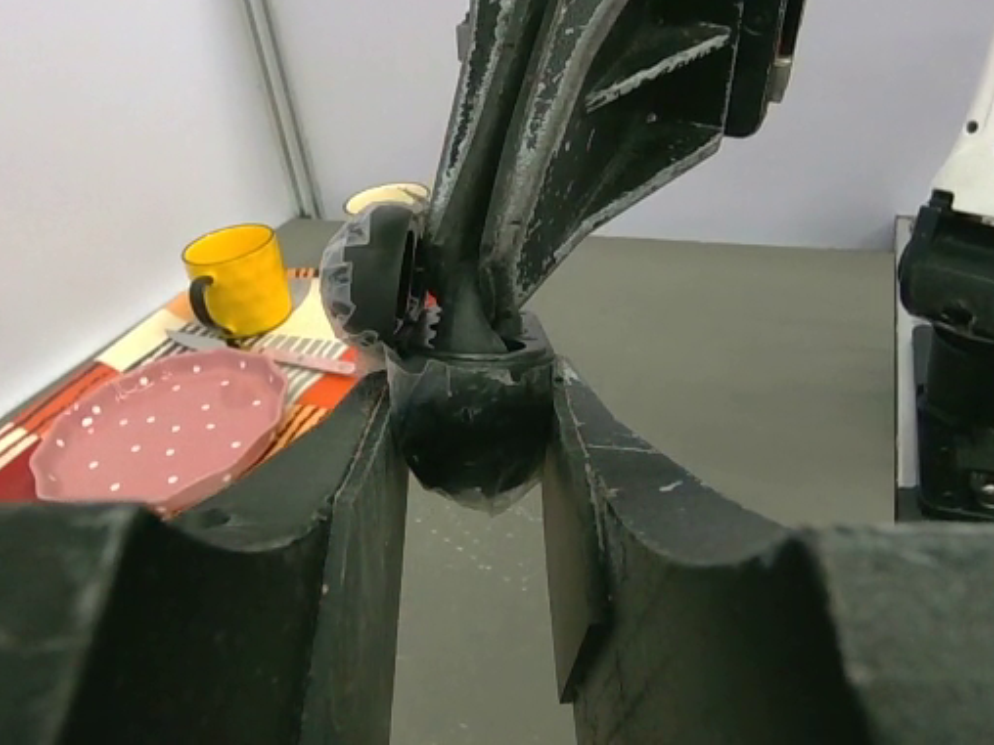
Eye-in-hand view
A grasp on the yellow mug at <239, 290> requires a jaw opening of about 9.0 cm.
